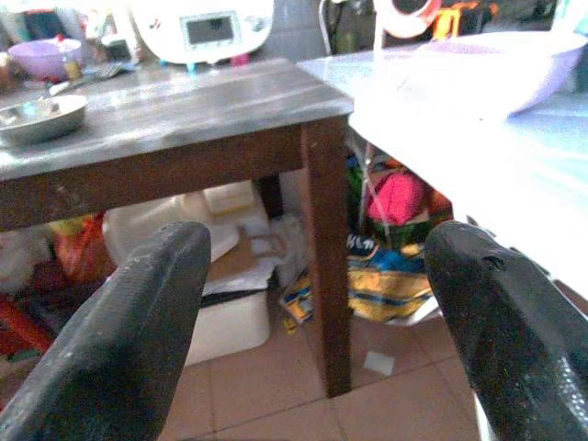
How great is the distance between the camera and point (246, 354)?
1.01 metres

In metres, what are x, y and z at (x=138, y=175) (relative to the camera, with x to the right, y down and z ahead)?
(-0.206, -0.054, 0.480)

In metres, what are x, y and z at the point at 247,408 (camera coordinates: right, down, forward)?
(-0.122, 0.455, 0.890)

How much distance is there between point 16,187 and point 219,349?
676 millimetres

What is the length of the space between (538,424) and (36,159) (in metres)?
0.50

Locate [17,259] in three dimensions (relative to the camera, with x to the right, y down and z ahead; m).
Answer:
(-0.744, 0.111, 0.987)

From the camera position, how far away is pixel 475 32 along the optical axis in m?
0.73

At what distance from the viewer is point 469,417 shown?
32.99 inches

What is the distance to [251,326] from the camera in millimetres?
970

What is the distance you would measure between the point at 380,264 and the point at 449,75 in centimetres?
61.3

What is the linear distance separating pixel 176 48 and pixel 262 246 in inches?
19.64

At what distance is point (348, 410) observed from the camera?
2.857 ft

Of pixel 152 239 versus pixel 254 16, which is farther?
pixel 254 16

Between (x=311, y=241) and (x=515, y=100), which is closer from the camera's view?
(x=515, y=100)

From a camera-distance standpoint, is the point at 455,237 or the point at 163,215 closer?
the point at 455,237

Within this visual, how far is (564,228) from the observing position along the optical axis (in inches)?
9.03

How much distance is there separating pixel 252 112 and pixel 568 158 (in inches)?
13.45

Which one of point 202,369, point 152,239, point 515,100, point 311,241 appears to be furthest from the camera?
point 202,369

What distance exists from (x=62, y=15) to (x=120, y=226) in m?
0.54

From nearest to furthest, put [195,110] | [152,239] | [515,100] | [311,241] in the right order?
[152,239], [515,100], [195,110], [311,241]

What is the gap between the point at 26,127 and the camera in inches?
17.06

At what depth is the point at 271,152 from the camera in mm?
515

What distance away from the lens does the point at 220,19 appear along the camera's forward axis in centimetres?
76.5
